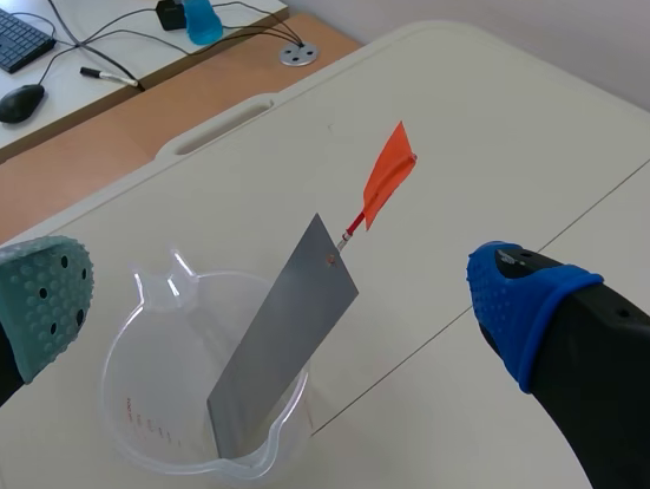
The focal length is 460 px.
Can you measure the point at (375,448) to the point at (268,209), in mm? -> 193mm or so.
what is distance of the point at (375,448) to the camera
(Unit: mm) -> Around 258mm.
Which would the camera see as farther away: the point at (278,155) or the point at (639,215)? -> That would be the point at (278,155).
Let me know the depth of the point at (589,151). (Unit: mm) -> 367mm from the camera.
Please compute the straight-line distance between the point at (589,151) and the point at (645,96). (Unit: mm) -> Around 216mm.
